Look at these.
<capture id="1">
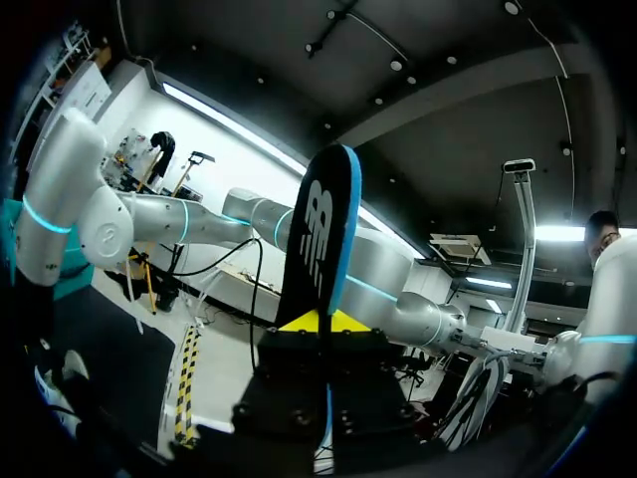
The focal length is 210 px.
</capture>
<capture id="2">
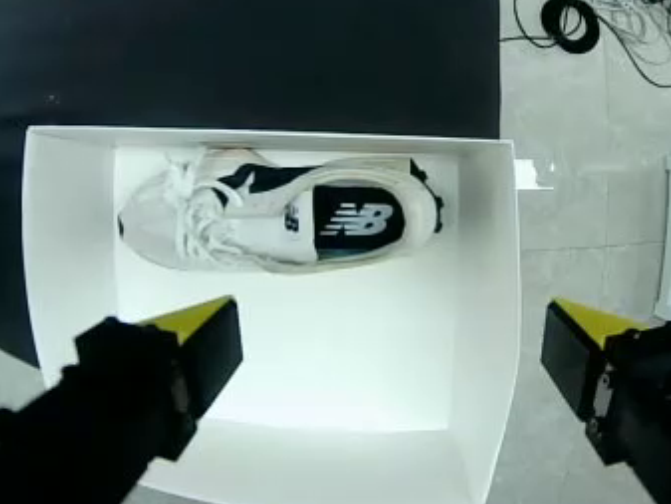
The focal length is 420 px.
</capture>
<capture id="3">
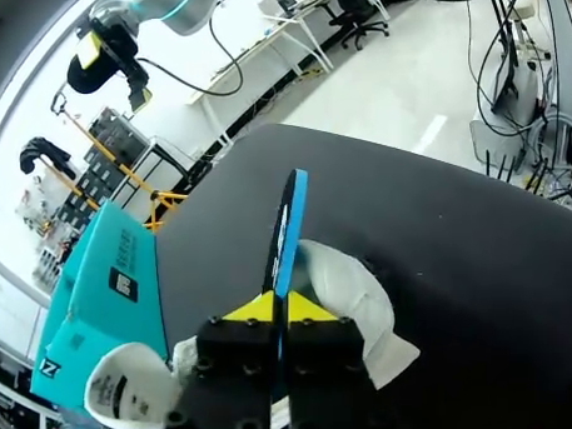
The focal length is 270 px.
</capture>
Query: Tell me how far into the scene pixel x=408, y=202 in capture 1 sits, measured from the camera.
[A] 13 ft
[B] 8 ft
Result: [A]
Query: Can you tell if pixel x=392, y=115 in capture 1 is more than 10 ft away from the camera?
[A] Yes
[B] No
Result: [B]
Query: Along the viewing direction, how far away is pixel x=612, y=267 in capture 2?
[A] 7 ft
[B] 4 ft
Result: [B]
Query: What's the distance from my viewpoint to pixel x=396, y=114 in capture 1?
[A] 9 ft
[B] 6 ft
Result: [B]
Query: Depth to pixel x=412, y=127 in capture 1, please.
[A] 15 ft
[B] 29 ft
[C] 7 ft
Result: [C]
